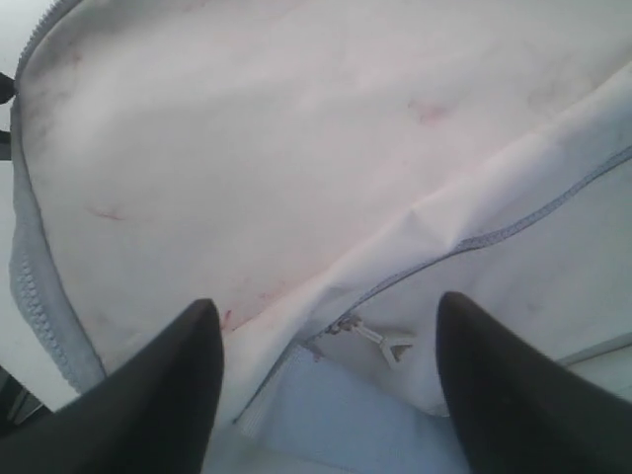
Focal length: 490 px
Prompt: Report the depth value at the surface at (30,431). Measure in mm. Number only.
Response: 69

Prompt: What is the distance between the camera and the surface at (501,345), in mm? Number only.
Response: 89

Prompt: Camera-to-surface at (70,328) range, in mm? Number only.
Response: 177

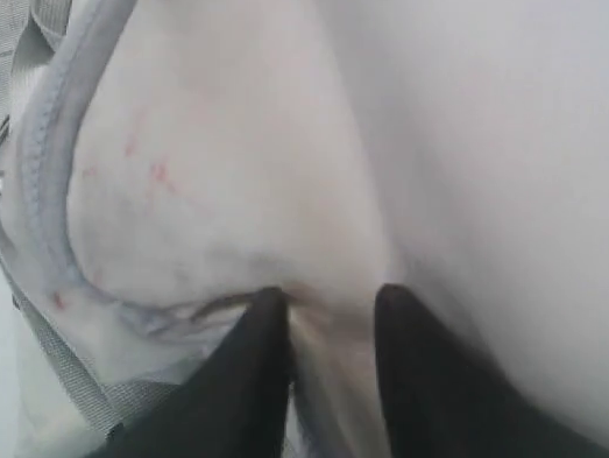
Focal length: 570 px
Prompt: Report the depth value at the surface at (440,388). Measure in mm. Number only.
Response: 79

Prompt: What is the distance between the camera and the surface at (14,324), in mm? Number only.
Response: 277

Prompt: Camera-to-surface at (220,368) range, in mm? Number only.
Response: 88

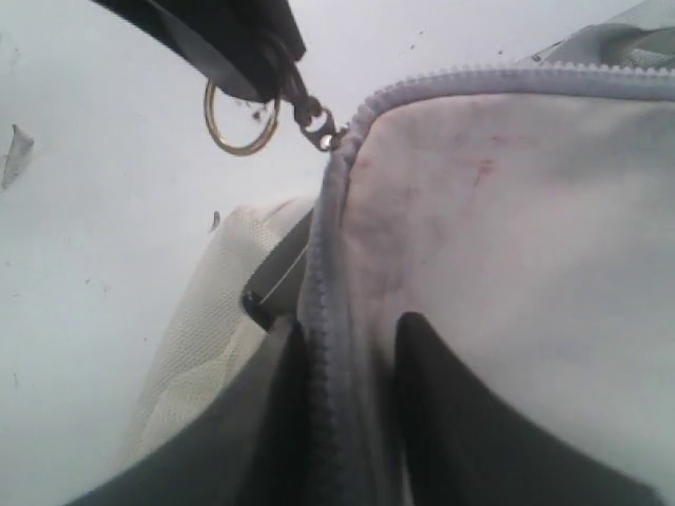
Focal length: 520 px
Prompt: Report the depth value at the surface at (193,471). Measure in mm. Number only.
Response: 64

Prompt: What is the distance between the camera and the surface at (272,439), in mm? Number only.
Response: 76

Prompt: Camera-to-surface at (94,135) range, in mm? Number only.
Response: 316

